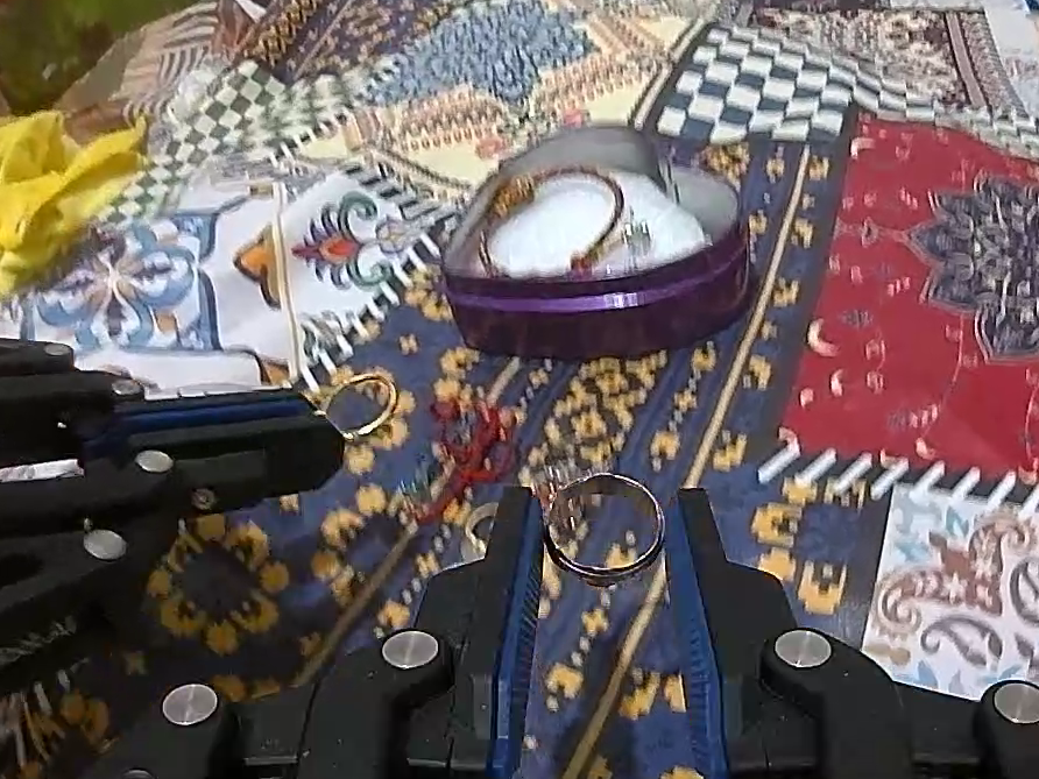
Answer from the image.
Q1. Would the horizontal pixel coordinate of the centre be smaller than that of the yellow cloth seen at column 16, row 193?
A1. no

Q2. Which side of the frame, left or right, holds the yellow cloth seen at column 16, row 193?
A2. left

